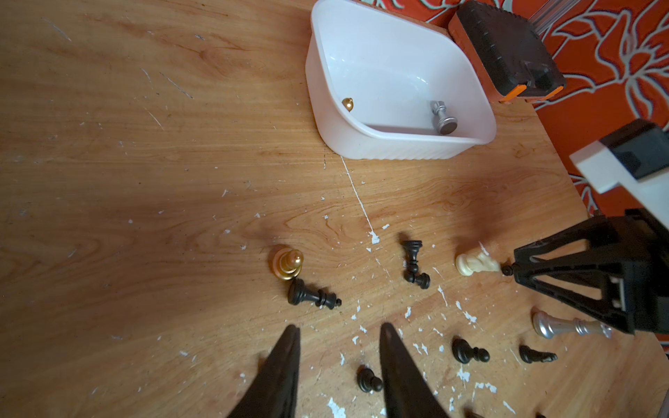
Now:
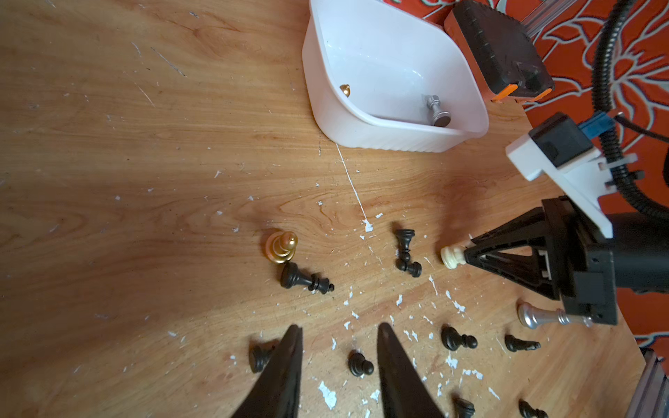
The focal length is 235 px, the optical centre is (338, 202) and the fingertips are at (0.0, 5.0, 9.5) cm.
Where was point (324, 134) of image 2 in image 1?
[329, 148]
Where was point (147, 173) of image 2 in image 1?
[157, 195]
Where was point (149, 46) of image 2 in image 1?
[158, 71]
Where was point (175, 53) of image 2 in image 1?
[183, 76]
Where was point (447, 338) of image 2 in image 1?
[458, 350]
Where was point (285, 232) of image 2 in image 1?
[291, 249]
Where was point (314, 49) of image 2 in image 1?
[316, 64]
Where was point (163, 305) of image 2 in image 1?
[174, 325]
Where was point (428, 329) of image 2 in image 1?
[438, 341]
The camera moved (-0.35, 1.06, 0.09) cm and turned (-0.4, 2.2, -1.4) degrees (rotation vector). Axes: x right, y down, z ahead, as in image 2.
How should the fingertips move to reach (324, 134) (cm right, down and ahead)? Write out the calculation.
In image 1: (329, 148)
Lens distortion: small, but non-square pixels can throw off triangulation
Estimated depth: about 26.1 cm
Right of the camera: about -1.5 cm
Down from the camera: about -7.0 cm
Offset = (right, down, depth) - fingertips = (-1.5, -7.0, 26.1) - (0.0, 5.0, 9.5) = (-1.5, -12.0, 16.6) cm
Between the fingers? no
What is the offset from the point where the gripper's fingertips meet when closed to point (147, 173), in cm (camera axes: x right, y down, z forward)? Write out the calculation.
In image 1: (157, 195)
Lens distortion: small
Corrected for the turn = (157, 195) rotated by (0.4, -2.2, 1.4) degrees = (142, 188)
Disparity in y = 188 - 173 = 15 px
Pixels from centre = 188 - 202 = -14 px
Depth = (focal length * move down - pixels from centre * move ahead) / disparity = (235 * 1.06 - (-14) * 0.09) / 15 = (249.1 - (-1.26)) / 15 = 250.36 / 15 = 16.7 cm
Right of the camera: about -13.7 cm
Down from the camera: about -1.9 cm
Offset = (right, down, depth) - fingertips = (-13.7, -1.9, 16.7) - (0.0, 5.0, 9.5) = (-13.7, -6.9, 7.2) cm
Between the fingers? no
